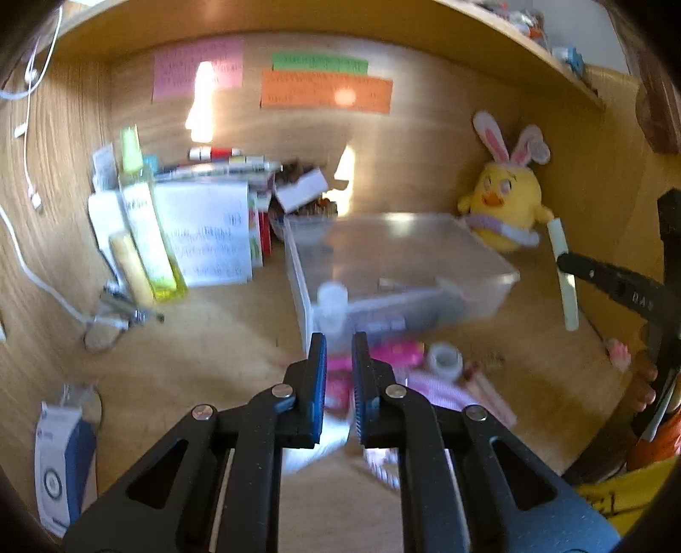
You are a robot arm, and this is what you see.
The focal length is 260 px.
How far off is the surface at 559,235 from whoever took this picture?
6.9 inches

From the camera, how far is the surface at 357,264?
14.6 inches

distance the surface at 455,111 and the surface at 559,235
13.4 inches

